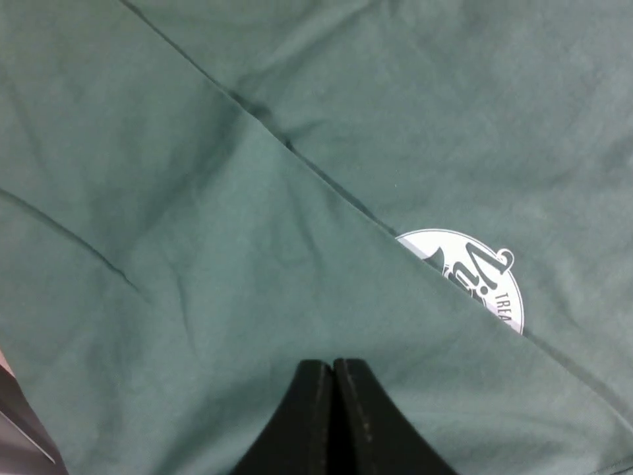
the surface at column 41, row 177 camera distance (cm) = 31
distance between the surface at column 344, row 370 and the surface at column 2, row 120 (cm) = 28
the surface at column 169, row 231 z distance from camera (cm) = 30
the surface at column 436, row 291 distance to camera (cm) = 29
the surface at column 344, row 370 depth estimate (cm) = 11
Euclidean the surface at column 82, row 72–the surface at column 169, row 231 (cm) = 10
the surface at column 56, row 99 camera distance (cm) = 32
the surface at column 82, row 72 distance from lens (cm) = 32
